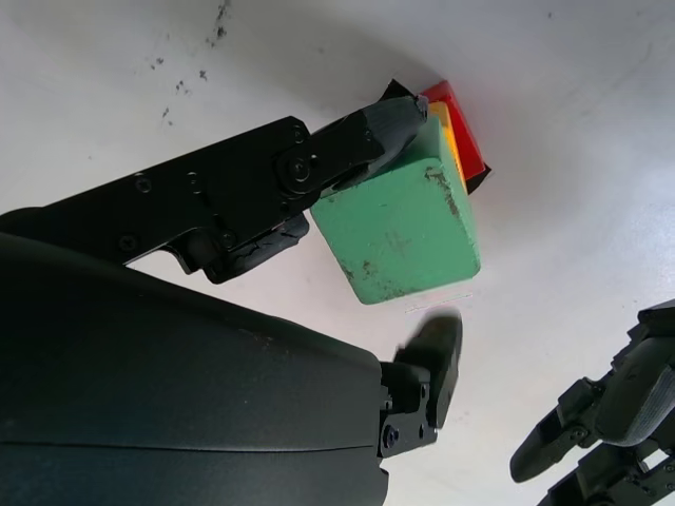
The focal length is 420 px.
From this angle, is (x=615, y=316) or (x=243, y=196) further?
(x=615, y=316)

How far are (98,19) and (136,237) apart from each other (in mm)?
281

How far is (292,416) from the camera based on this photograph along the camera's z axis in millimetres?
72

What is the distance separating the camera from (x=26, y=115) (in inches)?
12.64

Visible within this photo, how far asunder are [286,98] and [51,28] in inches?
6.71

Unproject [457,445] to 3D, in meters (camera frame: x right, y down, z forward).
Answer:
(0.116, 0.201, 0.433)

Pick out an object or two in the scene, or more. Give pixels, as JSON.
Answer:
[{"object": "green block", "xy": [406, 227]}]

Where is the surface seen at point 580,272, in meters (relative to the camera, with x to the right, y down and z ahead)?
(0.172, 0.014, 0.303)

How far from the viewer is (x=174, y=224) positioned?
3.06 inches

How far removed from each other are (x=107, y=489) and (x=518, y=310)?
327 millimetres

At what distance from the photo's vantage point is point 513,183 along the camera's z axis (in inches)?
10.92

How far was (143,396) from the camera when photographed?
0.176 feet

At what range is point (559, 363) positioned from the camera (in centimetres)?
35.1

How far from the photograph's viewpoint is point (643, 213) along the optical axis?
27.2 centimetres

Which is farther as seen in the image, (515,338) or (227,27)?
(515,338)

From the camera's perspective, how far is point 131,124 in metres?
0.31

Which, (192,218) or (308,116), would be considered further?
(308,116)

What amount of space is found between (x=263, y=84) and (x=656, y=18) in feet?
0.74
